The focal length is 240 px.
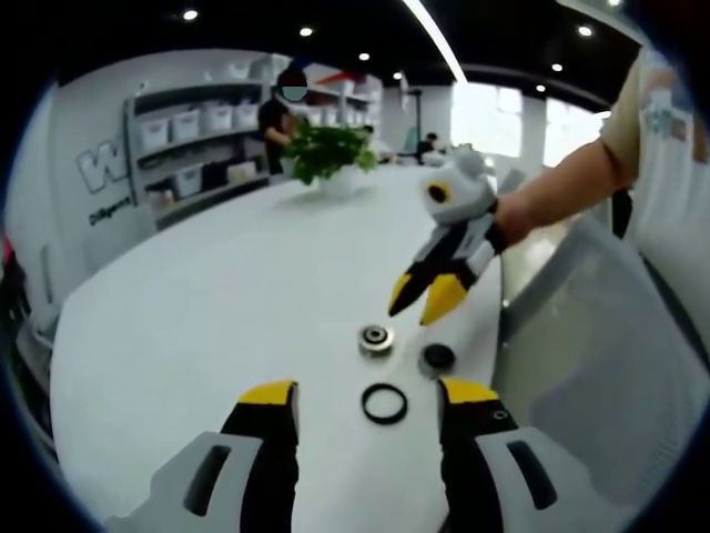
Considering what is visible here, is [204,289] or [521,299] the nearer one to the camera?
[521,299]

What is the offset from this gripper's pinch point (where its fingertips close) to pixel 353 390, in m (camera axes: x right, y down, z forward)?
(-0.013, 0.064, 0.111)

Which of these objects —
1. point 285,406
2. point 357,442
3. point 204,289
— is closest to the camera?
point 285,406

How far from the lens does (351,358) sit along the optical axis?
0.864 feet

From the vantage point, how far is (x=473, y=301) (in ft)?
1.112

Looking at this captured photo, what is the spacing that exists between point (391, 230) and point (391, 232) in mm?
13

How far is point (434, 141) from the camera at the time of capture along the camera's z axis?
12.511 feet

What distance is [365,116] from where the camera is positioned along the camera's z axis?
11.494ft

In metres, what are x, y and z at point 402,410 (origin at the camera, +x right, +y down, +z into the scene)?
(0.038, 0.132, 0.198)

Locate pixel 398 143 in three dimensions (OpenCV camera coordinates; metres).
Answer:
(0.756, -2.704, 4.389)

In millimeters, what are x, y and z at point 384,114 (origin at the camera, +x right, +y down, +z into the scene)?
(460, -3357, 4202)

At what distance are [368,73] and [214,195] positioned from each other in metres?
3.695

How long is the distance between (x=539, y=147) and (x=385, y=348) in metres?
5.364

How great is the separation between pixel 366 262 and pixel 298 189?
0.799m

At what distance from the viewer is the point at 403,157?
6.141ft

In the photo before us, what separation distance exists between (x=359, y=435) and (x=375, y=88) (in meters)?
4.730

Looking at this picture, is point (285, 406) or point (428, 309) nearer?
point (285, 406)

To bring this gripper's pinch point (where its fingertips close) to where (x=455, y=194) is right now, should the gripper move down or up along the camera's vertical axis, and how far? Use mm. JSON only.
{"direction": "up", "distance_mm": 140}

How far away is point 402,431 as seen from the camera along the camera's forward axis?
0.184m

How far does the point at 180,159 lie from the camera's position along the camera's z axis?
5.524ft

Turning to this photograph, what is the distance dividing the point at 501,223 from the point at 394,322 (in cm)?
18.6

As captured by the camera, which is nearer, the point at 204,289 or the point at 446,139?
the point at 204,289

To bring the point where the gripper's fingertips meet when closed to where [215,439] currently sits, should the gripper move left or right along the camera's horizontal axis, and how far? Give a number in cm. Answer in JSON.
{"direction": "left", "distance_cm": 5.1}

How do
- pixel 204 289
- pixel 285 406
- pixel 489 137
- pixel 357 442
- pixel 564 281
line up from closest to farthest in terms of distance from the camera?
pixel 285 406 < pixel 357 442 < pixel 564 281 < pixel 204 289 < pixel 489 137

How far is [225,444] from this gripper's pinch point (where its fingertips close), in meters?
0.081

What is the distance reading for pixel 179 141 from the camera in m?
1.258

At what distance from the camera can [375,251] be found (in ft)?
1.591
